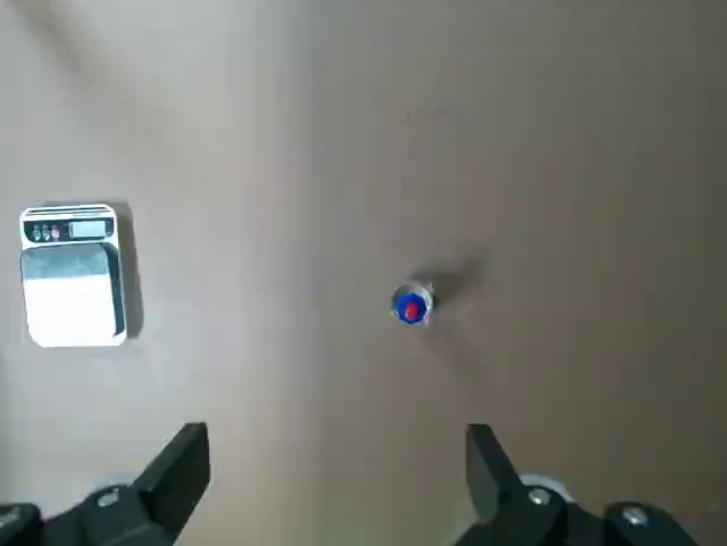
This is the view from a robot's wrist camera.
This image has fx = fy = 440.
In the real world, the longest dimension of the balance at (72, 253) is about 20 centimetres.
